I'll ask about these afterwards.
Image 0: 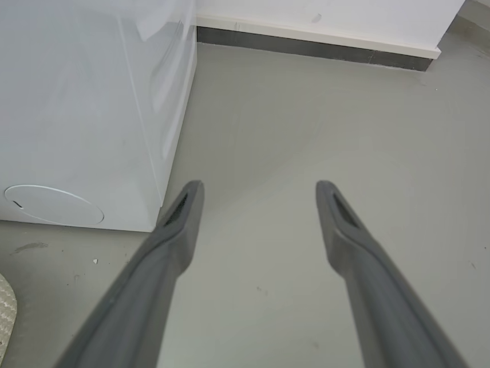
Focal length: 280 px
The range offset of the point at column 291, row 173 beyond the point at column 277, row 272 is 4.6 in.
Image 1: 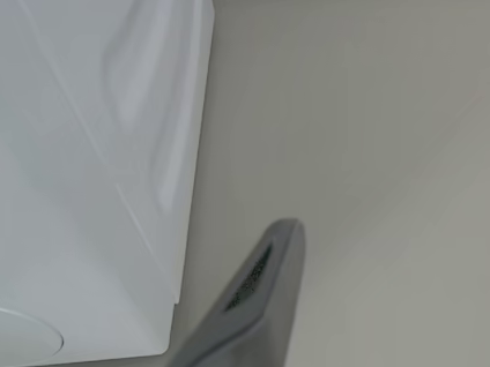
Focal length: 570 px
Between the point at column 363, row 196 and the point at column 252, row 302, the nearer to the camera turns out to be the point at column 252, row 302.
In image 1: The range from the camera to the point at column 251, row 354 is 3.4 in.
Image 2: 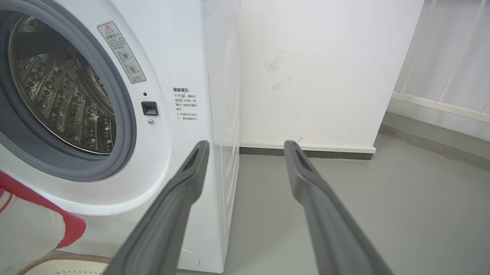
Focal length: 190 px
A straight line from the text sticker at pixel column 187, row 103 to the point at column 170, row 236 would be 8.7 in long.
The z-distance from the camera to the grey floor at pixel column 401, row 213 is 26.5 in.
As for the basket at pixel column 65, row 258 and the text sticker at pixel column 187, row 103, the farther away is the basket.
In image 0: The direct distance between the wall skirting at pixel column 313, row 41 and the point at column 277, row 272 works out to 25.4 in.
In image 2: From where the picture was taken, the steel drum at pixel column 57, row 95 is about 21.7 in away.
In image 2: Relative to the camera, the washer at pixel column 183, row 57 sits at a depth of 9.2 in.
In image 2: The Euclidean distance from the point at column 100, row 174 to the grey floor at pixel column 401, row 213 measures 37.1 in.
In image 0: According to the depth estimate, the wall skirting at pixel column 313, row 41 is 30.1 in from the camera.
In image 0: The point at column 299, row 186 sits 20.9 in from the camera.
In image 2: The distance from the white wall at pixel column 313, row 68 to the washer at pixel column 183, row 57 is 27.5 in.
